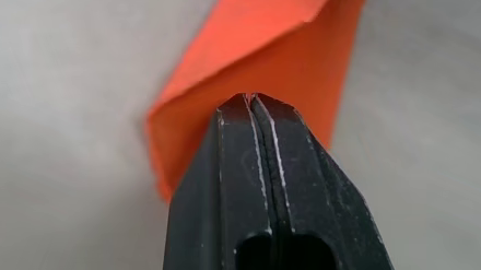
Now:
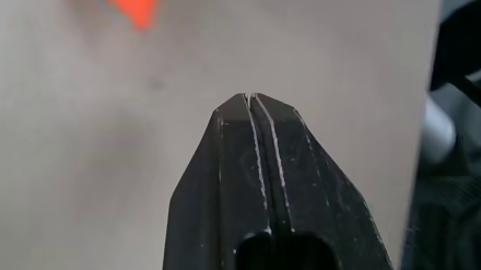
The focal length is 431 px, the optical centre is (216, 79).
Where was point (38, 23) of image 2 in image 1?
[107, 207]
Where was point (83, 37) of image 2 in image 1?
hidden
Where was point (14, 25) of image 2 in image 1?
[67, 221]
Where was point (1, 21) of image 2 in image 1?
[46, 217]
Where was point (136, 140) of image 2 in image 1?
out of view
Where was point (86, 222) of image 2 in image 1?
out of view
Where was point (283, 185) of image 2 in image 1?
on the gripper
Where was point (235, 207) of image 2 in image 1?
on the gripper
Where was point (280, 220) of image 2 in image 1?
on the gripper
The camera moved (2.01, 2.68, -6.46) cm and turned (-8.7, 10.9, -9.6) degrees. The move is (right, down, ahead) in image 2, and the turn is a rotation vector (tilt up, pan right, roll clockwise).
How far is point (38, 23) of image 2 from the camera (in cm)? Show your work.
In image 1: (107, 207)
Lens distortion: small
With the camera's turn undone = (107, 207) rotated by (8.7, -10.9, 9.6) degrees = (4, 118)
Disparity in y = 118 - 23 = 95 px
Pixels from centre = 118 - 79 = 39 px
Depth = (focal length * move down - pixels from centre * move ahead) / disparity = (431 * 2.68 - 39 * (-6.46)) / 95 = (1155.08 - (-251.94)) / 95 = 1407.02 / 95 = 14.8 cm
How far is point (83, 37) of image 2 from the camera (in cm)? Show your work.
In image 1: hidden, so can't triangulate
Depth ~ 15.1 cm
